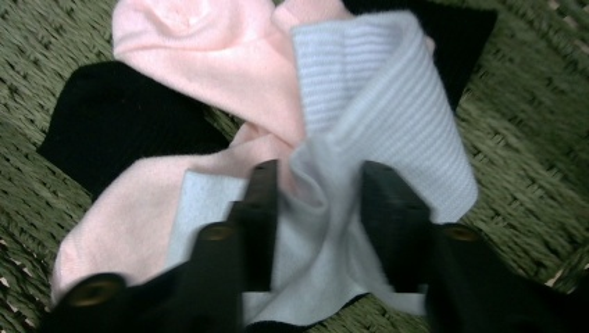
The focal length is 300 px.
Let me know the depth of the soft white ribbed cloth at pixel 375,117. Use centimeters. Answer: About 8.6 centimeters
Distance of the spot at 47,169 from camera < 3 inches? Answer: Nope
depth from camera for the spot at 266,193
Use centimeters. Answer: About 7.8 centimeters
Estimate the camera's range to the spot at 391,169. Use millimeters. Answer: About 88 millimeters
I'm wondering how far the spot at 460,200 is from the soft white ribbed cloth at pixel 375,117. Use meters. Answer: About 0.041 meters
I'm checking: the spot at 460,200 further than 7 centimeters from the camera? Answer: Yep
